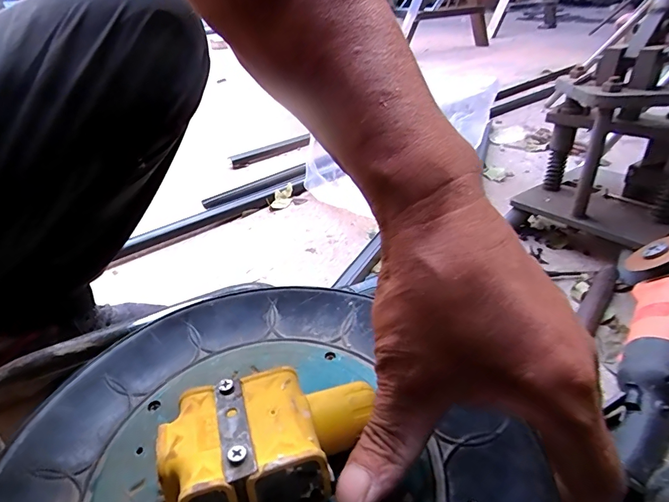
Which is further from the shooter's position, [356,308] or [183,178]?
[183,178]

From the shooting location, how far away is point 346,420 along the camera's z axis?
202 mm

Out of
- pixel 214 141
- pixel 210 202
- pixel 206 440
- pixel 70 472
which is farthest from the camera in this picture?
pixel 214 141

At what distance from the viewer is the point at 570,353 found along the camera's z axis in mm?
158

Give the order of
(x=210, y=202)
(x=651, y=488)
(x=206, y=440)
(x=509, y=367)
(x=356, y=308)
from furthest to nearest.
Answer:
(x=210, y=202), (x=651, y=488), (x=356, y=308), (x=206, y=440), (x=509, y=367)

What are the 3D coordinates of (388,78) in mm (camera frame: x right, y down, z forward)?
(24, -78, 188)

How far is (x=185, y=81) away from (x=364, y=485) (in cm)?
36.1

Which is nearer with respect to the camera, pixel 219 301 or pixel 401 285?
pixel 401 285

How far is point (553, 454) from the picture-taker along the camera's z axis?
16.7cm

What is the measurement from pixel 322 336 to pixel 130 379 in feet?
0.428

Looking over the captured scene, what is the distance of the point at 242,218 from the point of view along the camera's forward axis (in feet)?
2.700

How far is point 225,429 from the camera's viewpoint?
0.629ft

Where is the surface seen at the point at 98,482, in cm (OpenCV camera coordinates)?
(-12.3, 12.0, 20.5)

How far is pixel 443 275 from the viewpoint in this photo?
16.6cm

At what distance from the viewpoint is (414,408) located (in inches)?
7.02

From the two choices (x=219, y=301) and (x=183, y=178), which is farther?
(x=183, y=178)

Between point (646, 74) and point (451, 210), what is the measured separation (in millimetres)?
574

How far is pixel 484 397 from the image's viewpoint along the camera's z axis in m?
0.170

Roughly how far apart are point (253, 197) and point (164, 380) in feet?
2.050

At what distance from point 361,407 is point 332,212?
654mm

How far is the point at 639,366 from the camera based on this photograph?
419 mm

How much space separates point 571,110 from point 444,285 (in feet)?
2.084

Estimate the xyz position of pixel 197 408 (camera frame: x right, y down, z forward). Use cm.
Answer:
(-6.9, 7.9, 20.2)
